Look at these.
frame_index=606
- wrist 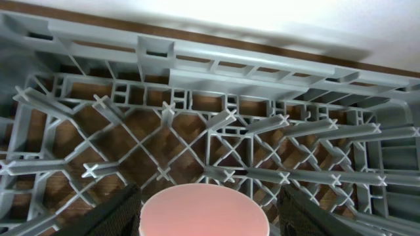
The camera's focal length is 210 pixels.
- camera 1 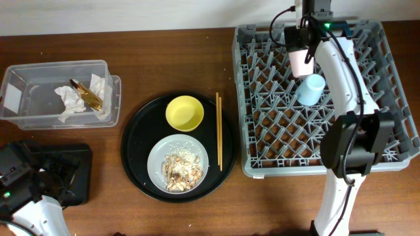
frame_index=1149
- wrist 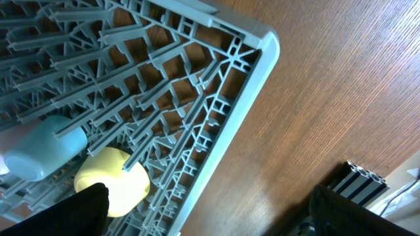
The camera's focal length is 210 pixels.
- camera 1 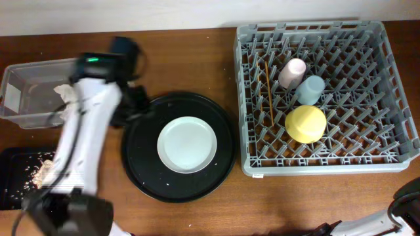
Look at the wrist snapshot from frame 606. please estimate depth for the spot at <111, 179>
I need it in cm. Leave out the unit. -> 23.3
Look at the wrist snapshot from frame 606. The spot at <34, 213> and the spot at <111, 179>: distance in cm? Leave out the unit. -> 7.4
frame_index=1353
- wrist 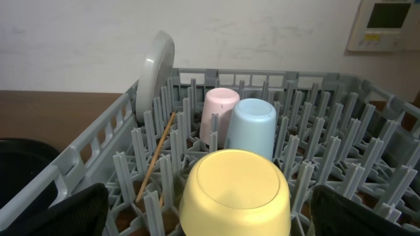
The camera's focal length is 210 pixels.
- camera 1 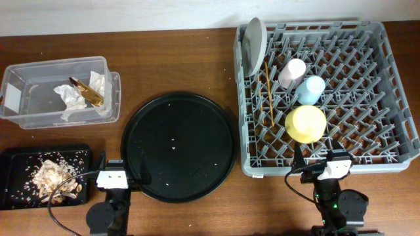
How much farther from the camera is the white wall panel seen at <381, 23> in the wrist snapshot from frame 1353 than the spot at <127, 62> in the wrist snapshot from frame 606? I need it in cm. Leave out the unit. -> 30.4
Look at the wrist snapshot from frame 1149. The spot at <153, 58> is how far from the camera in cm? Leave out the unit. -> 27.3
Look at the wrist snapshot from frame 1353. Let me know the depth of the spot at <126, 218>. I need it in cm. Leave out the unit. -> 26.5
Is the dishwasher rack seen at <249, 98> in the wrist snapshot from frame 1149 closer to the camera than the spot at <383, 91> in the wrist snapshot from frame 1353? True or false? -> true
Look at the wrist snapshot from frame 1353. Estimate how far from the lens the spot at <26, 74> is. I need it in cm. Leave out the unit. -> 63.9
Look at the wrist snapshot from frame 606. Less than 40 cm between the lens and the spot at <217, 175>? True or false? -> true
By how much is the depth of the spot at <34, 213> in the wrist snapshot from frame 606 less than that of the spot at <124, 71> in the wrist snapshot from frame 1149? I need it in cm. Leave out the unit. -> 9.5
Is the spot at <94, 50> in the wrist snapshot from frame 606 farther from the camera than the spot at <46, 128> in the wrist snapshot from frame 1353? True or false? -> false
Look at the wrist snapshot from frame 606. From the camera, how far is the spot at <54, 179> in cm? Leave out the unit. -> 22.0
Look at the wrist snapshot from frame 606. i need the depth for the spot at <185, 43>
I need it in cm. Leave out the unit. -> 18.2
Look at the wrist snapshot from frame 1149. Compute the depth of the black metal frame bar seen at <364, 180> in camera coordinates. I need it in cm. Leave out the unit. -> 29.2
